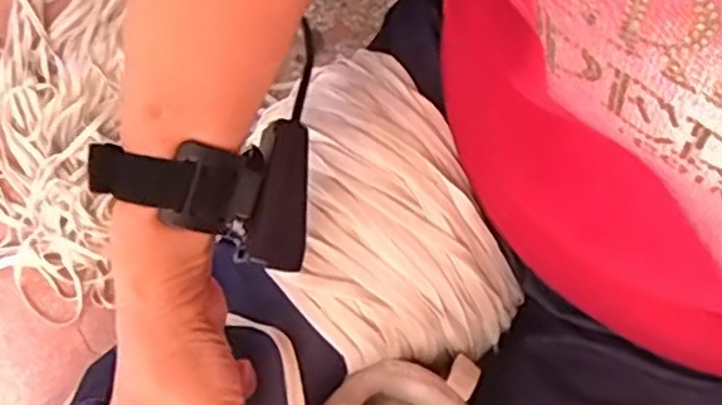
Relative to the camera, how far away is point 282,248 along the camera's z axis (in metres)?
0.358

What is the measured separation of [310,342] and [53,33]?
2.206 ft

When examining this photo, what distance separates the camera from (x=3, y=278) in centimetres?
84.8

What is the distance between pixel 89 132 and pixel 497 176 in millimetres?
601

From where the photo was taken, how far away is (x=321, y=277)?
38.4 cm

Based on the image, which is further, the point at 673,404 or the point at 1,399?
the point at 1,399

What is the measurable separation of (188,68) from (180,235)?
0.223 ft

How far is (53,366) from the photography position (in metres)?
0.832

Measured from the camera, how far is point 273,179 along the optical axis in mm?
355

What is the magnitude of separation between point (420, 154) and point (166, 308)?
154 mm

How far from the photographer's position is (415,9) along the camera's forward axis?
0.429 m

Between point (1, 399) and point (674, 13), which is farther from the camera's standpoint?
point (1, 399)

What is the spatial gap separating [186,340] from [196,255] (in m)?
0.035

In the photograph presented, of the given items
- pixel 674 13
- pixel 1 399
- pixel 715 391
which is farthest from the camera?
pixel 1 399

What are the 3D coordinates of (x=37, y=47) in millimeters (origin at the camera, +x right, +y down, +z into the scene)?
(-382, -183, 898)

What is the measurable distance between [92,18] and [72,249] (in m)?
0.284

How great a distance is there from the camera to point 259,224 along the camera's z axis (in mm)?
350

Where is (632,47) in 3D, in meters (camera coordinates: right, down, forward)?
(0.067, -0.038, 0.187)

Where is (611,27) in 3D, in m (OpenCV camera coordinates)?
(0.061, -0.043, 0.186)

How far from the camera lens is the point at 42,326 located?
33.08 inches

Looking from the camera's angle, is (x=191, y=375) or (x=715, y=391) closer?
(x=191, y=375)

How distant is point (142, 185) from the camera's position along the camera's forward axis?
12.35 inches

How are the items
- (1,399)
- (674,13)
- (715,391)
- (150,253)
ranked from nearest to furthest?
(674,13) → (150,253) → (715,391) → (1,399)
